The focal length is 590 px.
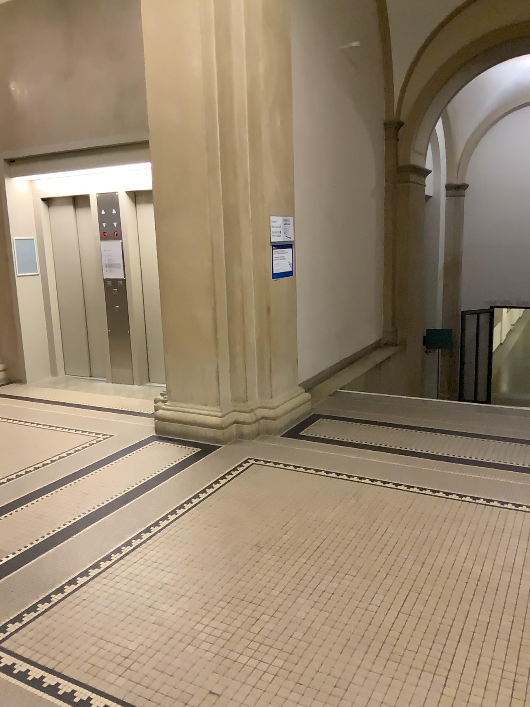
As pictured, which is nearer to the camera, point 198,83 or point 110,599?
point 110,599

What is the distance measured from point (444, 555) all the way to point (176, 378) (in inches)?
104

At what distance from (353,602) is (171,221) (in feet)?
10.2

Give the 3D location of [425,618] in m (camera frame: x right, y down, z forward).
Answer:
(0.68, 1.15, 2.49)

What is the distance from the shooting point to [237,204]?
4676 millimetres

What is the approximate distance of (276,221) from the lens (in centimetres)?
488

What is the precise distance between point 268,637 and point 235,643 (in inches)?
5.4

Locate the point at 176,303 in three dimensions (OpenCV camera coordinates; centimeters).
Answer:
(-70, -34, 474)

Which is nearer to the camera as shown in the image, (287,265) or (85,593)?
(85,593)

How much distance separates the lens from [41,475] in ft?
13.6

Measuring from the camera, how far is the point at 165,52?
4.32 meters

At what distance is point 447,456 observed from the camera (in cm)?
429

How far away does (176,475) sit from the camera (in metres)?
4.11

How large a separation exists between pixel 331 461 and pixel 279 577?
5.05 feet

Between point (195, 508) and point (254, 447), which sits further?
point (254, 447)

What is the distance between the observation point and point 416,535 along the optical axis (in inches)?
125

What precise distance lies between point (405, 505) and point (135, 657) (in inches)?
72.9

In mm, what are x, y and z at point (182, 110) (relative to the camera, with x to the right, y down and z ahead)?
(-617, -1775, 4434)

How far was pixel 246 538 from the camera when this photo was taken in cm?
321

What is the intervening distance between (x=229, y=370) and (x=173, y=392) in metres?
0.50

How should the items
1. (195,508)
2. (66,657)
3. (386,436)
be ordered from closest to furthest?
1. (66,657)
2. (195,508)
3. (386,436)

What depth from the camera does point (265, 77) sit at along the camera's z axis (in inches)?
185

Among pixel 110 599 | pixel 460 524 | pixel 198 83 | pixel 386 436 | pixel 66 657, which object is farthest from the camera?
pixel 386 436
